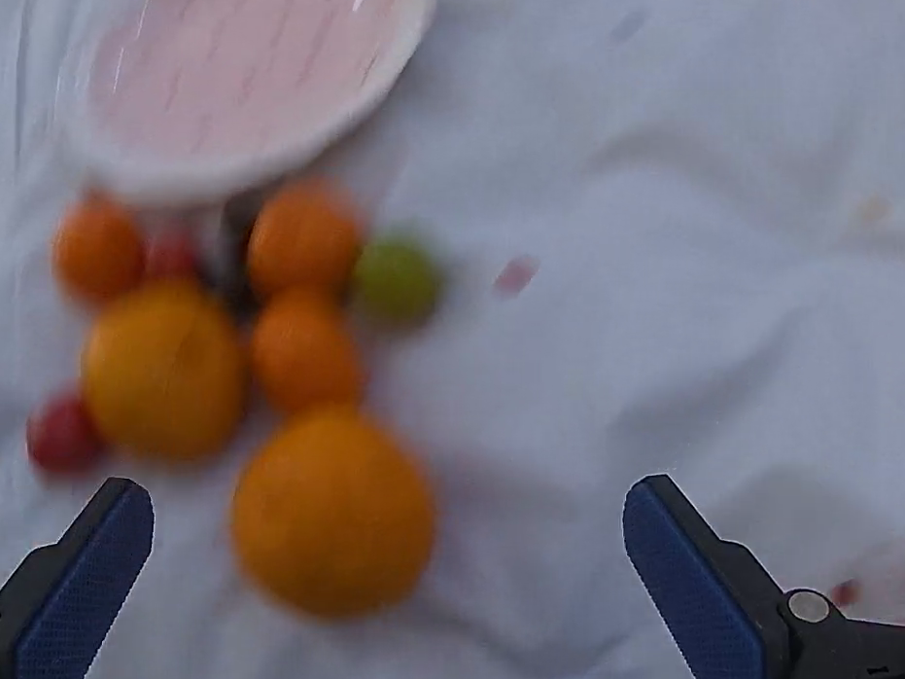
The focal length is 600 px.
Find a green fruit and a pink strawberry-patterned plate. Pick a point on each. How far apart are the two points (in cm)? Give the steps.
Green fruit: pixel (399, 280), depth ~ 19.9 cm
Pink strawberry-patterned plate: pixel (279, 25), depth ~ 28.2 cm
Difference in the image plane ~ 15.1 cm
Depth difference = 28.2 - 19.9 = 8.3 cm
Straight-line distance = sqrt(difference in the image plane**2 + depth difference**2) = sqrt(15.1**2 + 8.3**2) = 17.2 cm
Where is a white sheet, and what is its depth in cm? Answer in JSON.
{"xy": [825, 131], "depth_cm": 19.3}
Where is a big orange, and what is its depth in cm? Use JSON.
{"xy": [333, 509], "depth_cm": 14.8}
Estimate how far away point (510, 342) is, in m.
0.195
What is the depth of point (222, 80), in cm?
27.8
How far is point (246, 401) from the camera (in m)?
0.205
